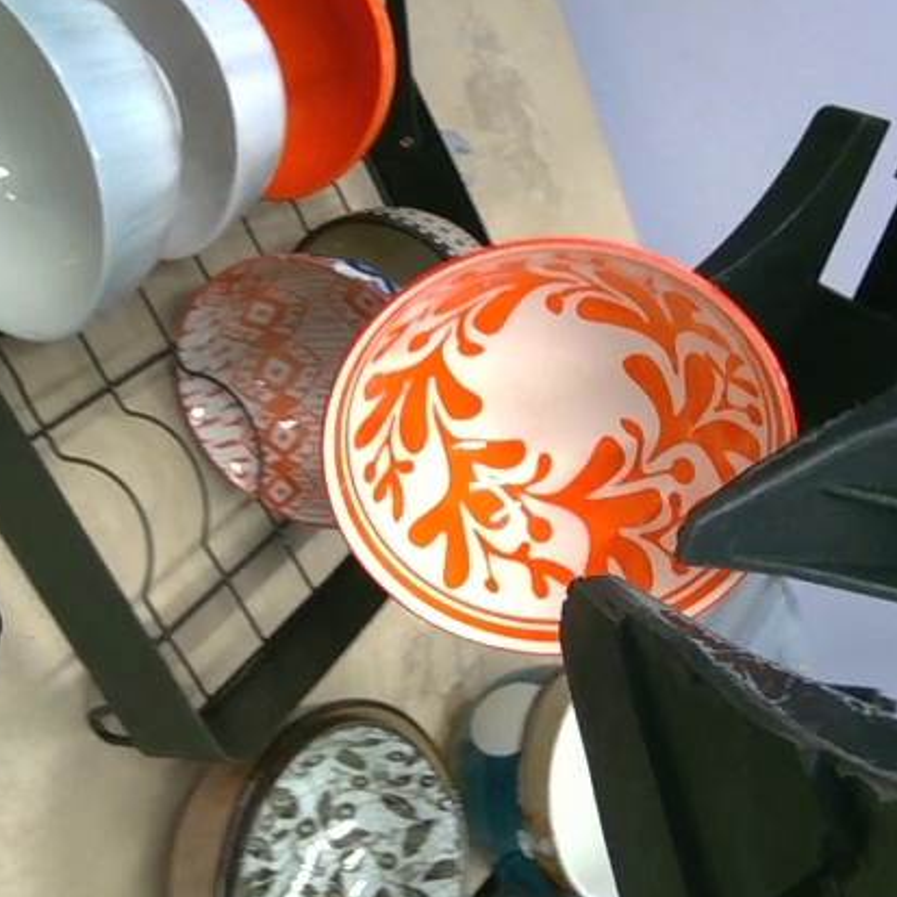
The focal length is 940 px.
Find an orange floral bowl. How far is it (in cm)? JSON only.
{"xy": [563, 392], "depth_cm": 24.3}
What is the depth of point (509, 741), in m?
0.437
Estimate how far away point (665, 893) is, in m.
0.115
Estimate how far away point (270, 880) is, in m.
0.370
